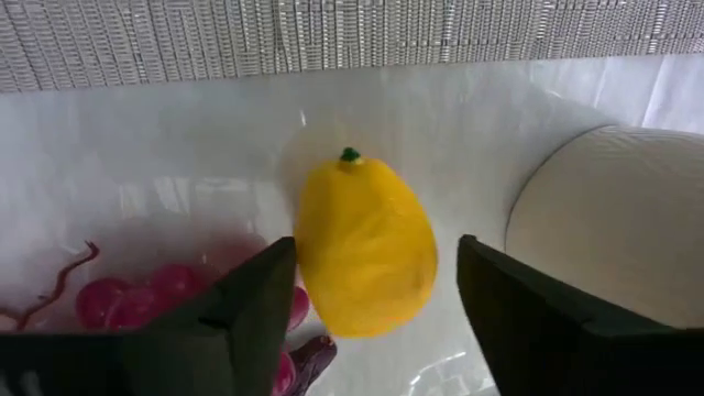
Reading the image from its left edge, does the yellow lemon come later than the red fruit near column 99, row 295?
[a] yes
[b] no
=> [a]
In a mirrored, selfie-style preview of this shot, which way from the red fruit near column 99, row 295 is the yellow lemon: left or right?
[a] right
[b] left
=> [b]
